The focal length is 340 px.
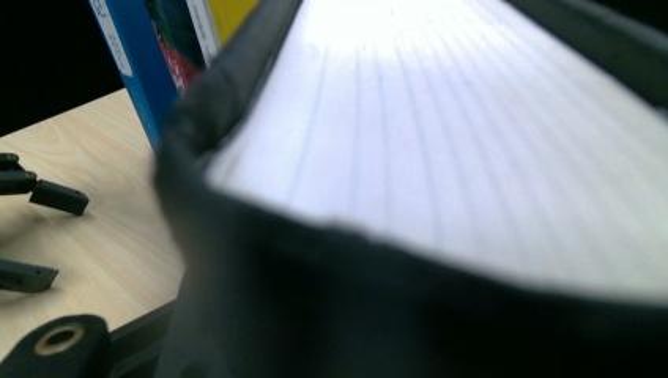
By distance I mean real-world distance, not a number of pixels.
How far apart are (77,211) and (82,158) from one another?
0.354 ft

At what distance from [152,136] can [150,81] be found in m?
0.046

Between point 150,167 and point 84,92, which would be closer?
point 150,167

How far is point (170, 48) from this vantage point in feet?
0.604

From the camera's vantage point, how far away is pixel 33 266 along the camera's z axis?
240 mm

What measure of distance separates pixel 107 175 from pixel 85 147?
78 millimetres

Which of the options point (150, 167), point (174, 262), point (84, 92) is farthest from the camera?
point (84, 92)

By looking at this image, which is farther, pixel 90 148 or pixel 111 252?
pixel 90 148

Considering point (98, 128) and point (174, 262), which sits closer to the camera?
point (174, 262)

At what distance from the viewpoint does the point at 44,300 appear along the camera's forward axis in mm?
250

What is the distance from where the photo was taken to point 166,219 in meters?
0.305

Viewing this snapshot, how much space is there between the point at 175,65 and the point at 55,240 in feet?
0.710

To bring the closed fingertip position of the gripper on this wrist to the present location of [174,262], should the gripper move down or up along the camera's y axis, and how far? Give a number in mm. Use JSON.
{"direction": "down", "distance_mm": 52}

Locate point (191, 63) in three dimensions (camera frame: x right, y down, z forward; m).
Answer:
(-0.080, -0.070, 0.191)

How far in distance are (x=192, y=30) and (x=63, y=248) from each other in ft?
0.749

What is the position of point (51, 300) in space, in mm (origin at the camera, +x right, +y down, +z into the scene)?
(-208, 82, 250)

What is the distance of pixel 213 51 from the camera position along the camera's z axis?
18.8cm

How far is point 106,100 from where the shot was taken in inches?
19.39

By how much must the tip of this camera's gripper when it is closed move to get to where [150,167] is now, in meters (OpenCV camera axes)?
(-0.205, -0.029, 0.253)

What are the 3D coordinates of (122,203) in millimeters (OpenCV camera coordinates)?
(-201, 15, 324)

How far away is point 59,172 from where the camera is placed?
0.367 m

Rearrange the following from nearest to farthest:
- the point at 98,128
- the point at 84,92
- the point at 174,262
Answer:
the point at 174,262
the point at 98,128
the point at 84,92

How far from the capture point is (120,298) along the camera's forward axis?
0.817ft

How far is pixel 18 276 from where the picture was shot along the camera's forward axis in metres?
0.232

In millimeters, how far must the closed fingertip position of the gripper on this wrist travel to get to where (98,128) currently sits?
452

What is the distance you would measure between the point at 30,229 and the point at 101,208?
5.8cm
